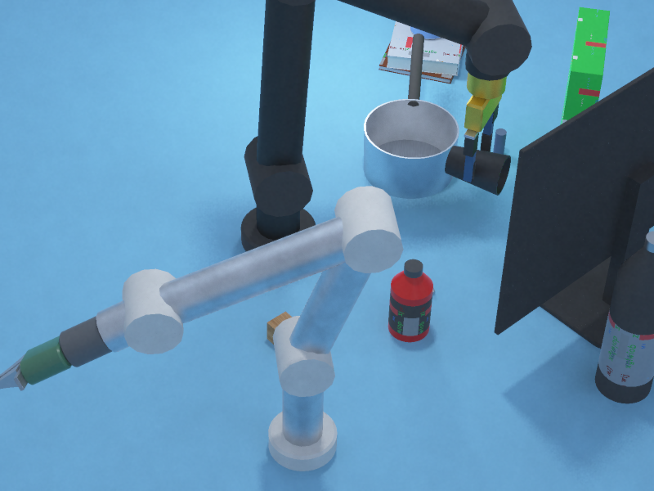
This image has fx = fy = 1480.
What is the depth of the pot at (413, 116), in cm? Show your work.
True size ≈ 15.5 cm
Opposite edges: (367, 116), (453, 116)
Size in pixels = 453 - 367 = 86 px
Depth = focal length · true size / size in pixels = 1480 · 15.5 / 86 = 266.7 cm
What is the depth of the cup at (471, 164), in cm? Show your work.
True size ≈ 11.4 cm
Opposite edges: (447, 156), (507, 176)
Size in pixels = √((507 - 447)² + (176 - 156)²) = 63 px
Depth = focal length · true size / size in pixels = 1480 · 11.4 / 63 = 267.8 cm
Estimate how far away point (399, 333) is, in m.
2.383
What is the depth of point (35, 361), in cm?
200.1
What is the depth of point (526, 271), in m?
2.207
